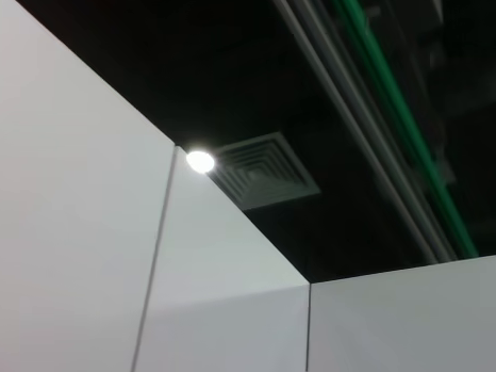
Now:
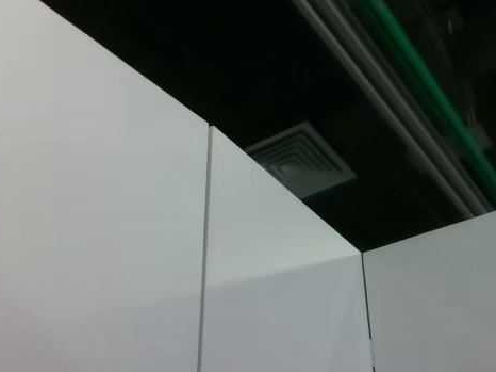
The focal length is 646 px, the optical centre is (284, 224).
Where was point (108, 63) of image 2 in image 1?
[81, 76]
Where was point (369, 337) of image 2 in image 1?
[306, 369]
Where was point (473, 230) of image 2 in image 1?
[419, 279]
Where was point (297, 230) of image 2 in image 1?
[249, 258]
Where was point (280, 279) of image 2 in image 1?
[224, 307]
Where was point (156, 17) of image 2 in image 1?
[144, 8]
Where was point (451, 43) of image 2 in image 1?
[431, 78]
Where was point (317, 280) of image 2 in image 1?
[262, 310]
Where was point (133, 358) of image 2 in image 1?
out of view
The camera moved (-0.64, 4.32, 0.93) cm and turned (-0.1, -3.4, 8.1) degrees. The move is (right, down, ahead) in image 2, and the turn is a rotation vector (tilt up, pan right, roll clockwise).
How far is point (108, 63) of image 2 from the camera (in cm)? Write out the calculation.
Same point in image 1: (81, 76)
Lens distortion: small
Corrected for the turn = (81, 76) rotated by (0.1, 3.4, -8.1) degrees = (104, 104)
Parallax in y = 104 - 63 = 41 px
Pixels from centre = 104 - 224 = -120 px
Depth = (focal length * move down - pixels from centre * move ahead) / parallax = (646 * 4.32 - (-120) * 0.93) / 41 = (2790.72 - (-111.6)) / 41 = 2902.32 / 41 = 70.8 cm
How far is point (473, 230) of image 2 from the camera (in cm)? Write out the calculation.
Same point in image 1: (419, 279)
Lens distortion: small
Corrected for the turn = (419, 279) rotated by (0.1, 3.4, -8.1) degrees = (466, 256)
Parallax in y = 256 - 230 = 26 px
Pixels from centre = 256 - 224 = 32 px
Depth = (focal length * move down - pixels from centre * move ahead) / parallax = (646 * 4.32 - 32 * 0.93) / 26 = (2790.72 - 29.76) / 26 = 2760.96 / 26 = 106.2 cm
